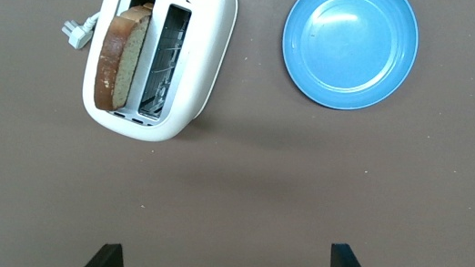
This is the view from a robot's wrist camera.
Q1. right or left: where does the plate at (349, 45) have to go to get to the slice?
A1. left

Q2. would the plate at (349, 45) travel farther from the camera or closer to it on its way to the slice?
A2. closer

